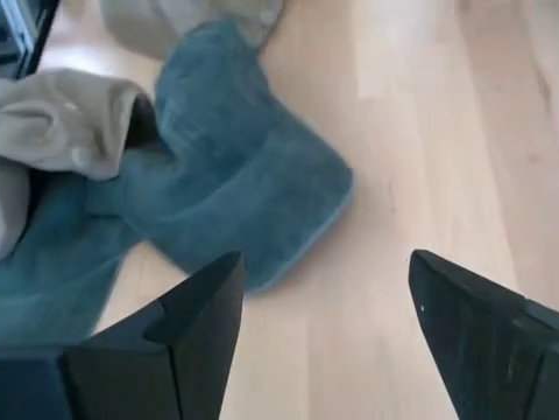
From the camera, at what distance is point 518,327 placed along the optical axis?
62 mm

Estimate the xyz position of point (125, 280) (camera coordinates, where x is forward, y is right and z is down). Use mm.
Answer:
(319, -129, 59)

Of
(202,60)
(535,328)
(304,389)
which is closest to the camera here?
(535,328)

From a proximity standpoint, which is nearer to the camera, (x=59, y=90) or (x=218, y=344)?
(x=218, y=344)

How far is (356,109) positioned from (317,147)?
2.97 inches

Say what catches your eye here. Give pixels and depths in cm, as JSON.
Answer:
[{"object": "tan hat", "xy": [43, 130], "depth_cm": 27.6}, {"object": "green hat", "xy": [230, 175], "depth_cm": 27.8}]

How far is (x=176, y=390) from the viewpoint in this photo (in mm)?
73

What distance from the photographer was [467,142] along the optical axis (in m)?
0.288

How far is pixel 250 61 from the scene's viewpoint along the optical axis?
0.993 ft

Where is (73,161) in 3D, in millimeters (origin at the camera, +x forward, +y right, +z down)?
(273, -148, -35)

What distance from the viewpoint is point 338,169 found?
0.878ft

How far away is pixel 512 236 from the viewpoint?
0.839ft

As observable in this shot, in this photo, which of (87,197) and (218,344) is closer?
(218,344)

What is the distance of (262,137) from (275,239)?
0.074 metres

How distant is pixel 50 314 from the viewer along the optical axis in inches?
11.44

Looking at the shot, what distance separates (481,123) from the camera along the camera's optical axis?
291mm

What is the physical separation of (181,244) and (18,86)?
0.665 feet

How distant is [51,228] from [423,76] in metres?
0.329
